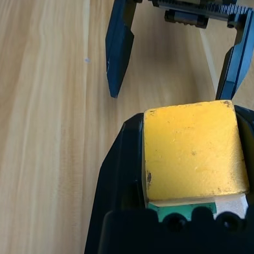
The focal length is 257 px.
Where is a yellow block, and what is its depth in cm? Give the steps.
Position in the image: (195, 149)
Edge pixels: (187, 104), (198, 198)
Apparent size = sqrt((198 - 187)^2 + (198 - 104)^2) = 95 px
True size ≈ 4.1 cm
Distance = focal length * true size / apparent size = 257 * 4.1 / 95 = 11.1 cm
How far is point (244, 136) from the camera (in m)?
0.107
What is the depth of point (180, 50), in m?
0.301
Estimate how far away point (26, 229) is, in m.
0.216
